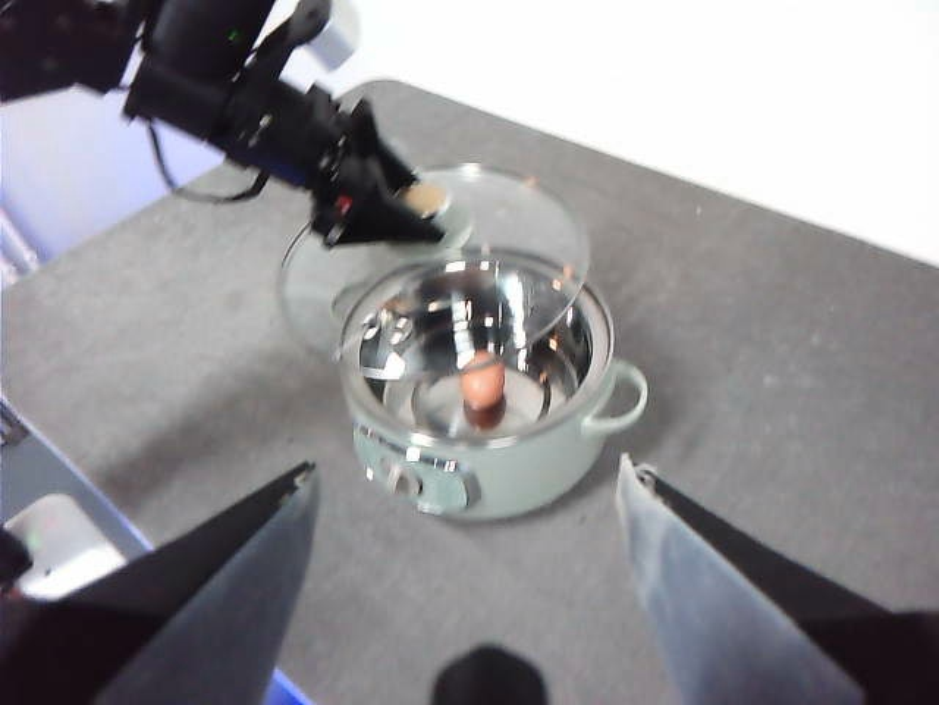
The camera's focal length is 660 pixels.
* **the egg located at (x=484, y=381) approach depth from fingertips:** 0.42 metres.
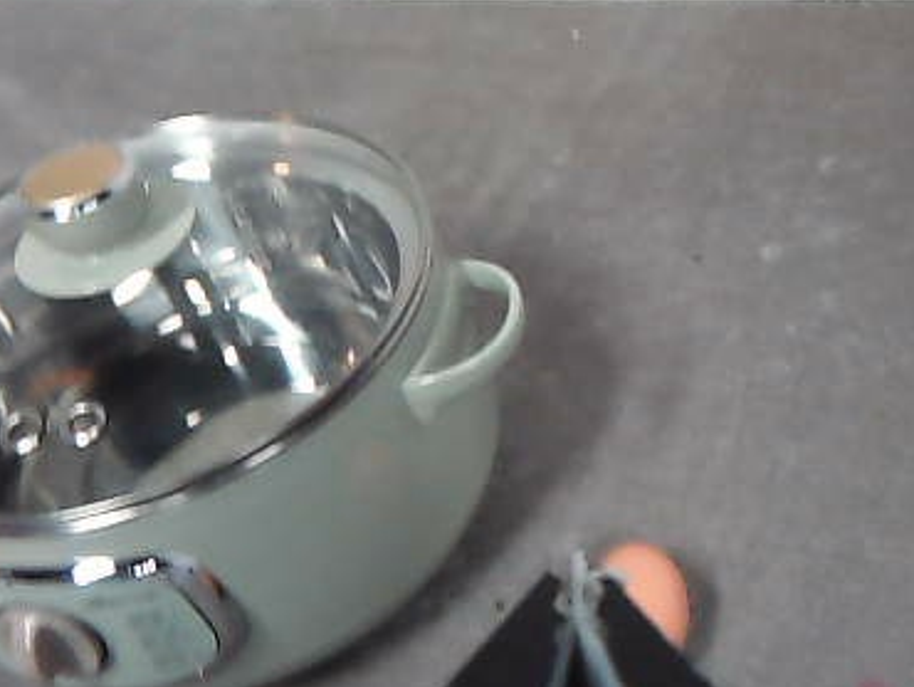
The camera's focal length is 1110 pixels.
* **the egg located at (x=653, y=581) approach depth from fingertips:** 0.26 metres.
